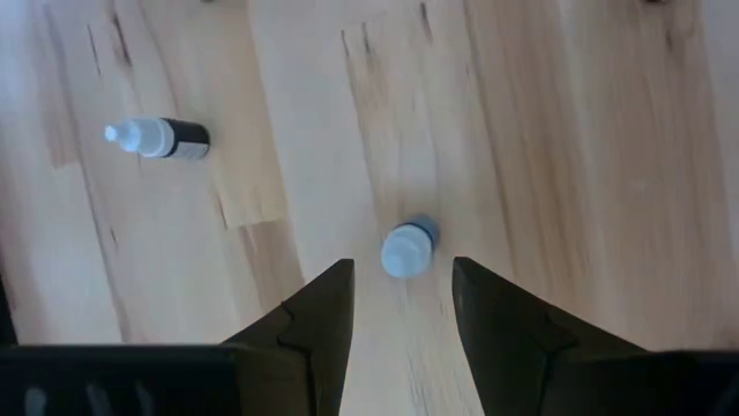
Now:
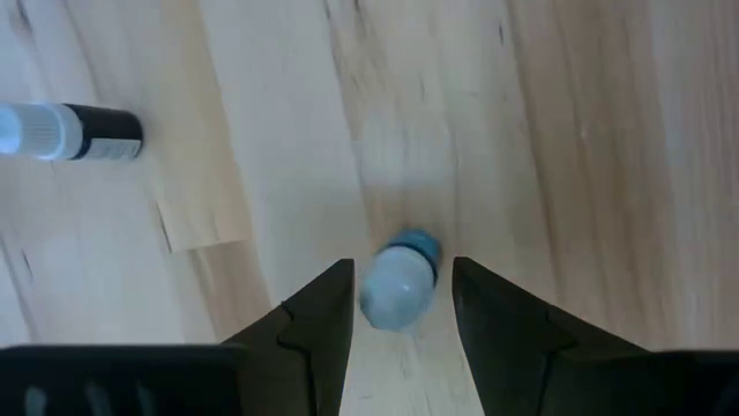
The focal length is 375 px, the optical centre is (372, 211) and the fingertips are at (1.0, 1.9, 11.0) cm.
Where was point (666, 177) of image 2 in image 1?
[584, 170]
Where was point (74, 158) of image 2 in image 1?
[165, 156]
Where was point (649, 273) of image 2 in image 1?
[575, 242]
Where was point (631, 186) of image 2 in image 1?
[559, 177]
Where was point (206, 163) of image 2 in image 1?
[256, 161]
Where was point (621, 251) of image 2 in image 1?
[555, 225]
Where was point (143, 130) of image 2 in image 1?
[210, 136]
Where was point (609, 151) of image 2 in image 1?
[543, 151]
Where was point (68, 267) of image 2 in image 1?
[146, 241]
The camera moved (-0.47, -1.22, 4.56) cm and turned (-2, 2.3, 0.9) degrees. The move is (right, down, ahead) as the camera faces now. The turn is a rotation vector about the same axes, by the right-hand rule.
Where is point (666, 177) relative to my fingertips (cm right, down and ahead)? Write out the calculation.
Same point in image 1: (584, 170)
Lens distortion: small
With the camera's turn undone = (584, 170) rotated by (2, -2.3, -0.9) degrees = (565, 155)
Parallax in x = 565 - 666 = -101 px
Pixels from centre = 565 - 372 = 193 px
Depth = (focal length × move right - pixels from centre × move ahead) / parallax = (375 × (-0.47) - 193 × 4.56) / (-101) = (-176.25 - 880.08) / (-101) = -1056.33 / (-101) = 10.5 cm
Right of the camera ≈ 8.4 cm
Down from the camera ≈ -1.0 cm
Offset = (right, down, depth) - fingertips = (8.4, -1.0, 10.5) - (1.0, 1.9, 11.0) = (7.4, -2.9, -0.5) cm
Between the fingers? no
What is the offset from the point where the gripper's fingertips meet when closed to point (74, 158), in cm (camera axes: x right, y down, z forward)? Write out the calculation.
Same point in image 1: (165, 156)
Lens distortion: small
With the camera's turn undone = (165, 156) rotated by (2, -2.3, -0.9) degrees = (143, 145)
Parallax in x = 143 - 74 = 69 px
Pixels from centre = 143 - 372 = -229 px
Depth = (focal length × move right - pixels from centre × move ahead) / parallax = (375 × (-0.47) - (-229) × 4.56) / 69 = (-176.25 - (-1044.24)) / 69 = 867.99 / 69 = 12.6 cm
Right of the camera ≈ -10.2 cm
Down from the camera ≈ -1.8 cm
Offset = (right, down, depth) - fingertips = (-10.2, -1.8, 12.6) - (1.0, 1.9, 11.0) = (-11.2, -3.7, 1.6) cm
Between the fingers? no
